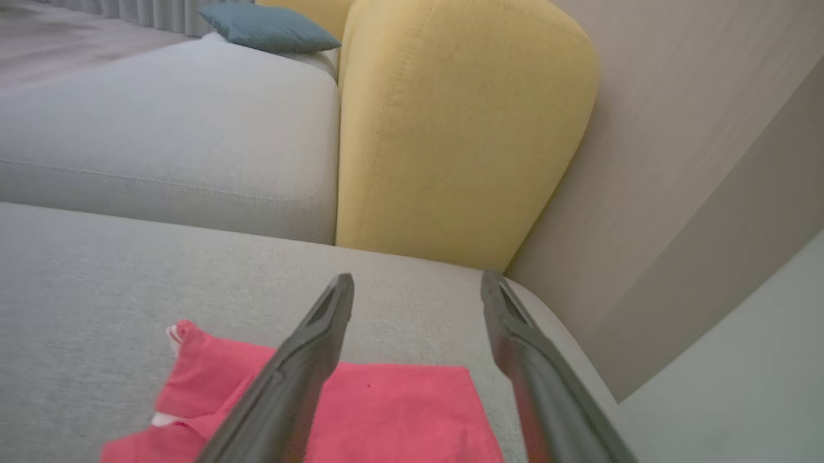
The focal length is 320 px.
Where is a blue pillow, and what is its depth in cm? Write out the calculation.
Pixel: (273, 29)
Edges: (208, 22), (333, 37)
Size in the image = sqrt((333 - 208)^2 + (37 - 22)^2) = 126 px
Physical size ≈ 51.6 cm
Distance from the camera = focal length * physical size / size in the image = 320 * 51.6 / 126 = 131.0 cm
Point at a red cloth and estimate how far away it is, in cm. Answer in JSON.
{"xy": [399, 413], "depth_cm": 19.2}
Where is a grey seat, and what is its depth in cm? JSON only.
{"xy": [181, 137], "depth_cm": 48.3}
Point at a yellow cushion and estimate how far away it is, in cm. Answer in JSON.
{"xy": [467, 97], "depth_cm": 36.9}
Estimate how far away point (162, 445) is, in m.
0.137
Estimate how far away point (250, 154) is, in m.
0.517
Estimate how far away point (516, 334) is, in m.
0.080
